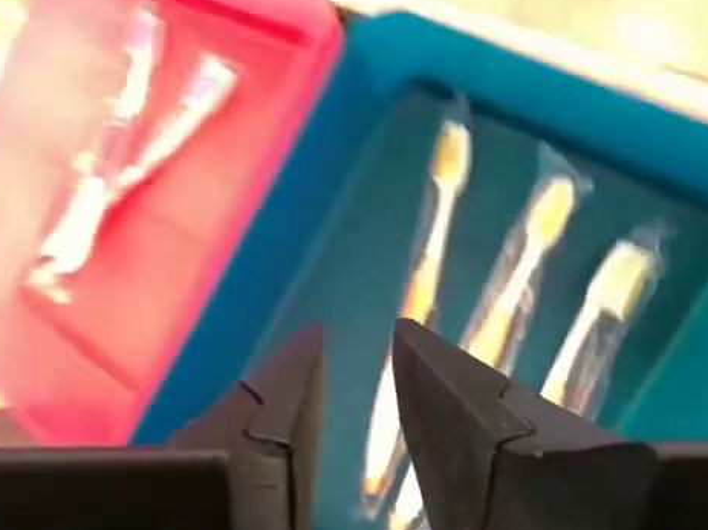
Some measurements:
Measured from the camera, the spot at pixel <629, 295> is 0.21 m away.
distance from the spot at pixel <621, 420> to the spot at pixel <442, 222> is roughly 0.11 m
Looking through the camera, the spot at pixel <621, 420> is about 0.22 m away.
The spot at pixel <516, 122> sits 0.23 m from the camera.
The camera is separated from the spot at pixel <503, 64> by 0.19 m.
